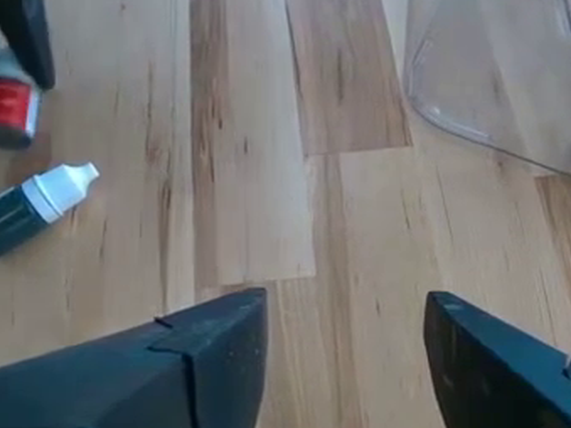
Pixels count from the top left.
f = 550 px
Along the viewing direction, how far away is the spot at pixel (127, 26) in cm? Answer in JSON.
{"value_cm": 24.9}
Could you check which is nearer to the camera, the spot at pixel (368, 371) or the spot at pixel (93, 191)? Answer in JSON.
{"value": "spot at pixel (368, 371)"}
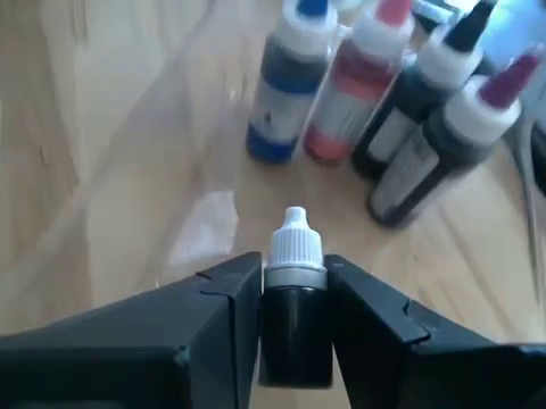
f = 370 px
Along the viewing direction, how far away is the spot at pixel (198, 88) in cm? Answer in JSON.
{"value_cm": 26.9}
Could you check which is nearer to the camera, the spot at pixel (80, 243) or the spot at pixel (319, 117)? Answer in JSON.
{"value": "spot at pixel (80, 243)"}
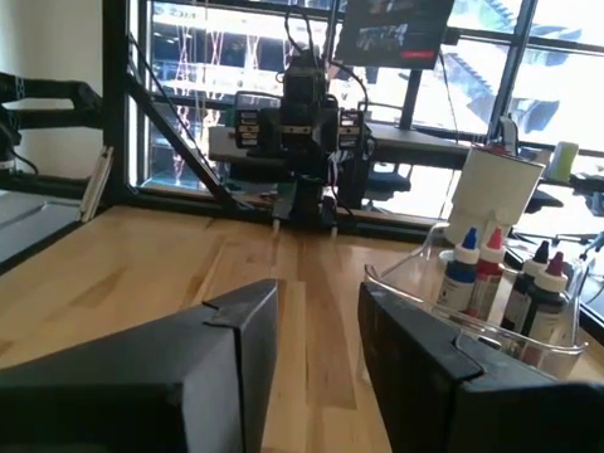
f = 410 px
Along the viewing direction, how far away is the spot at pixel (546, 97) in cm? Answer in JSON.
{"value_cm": 327.2}
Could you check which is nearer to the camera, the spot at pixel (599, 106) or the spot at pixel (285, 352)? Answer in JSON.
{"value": "spot at pixel (285, 352)"}
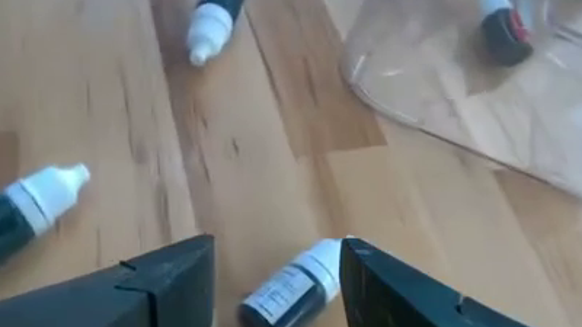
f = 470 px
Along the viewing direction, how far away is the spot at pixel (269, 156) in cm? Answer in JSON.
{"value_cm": 18.7}
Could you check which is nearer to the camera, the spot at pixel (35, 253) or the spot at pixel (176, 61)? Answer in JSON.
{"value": "spot at pixel (35, 253)"}
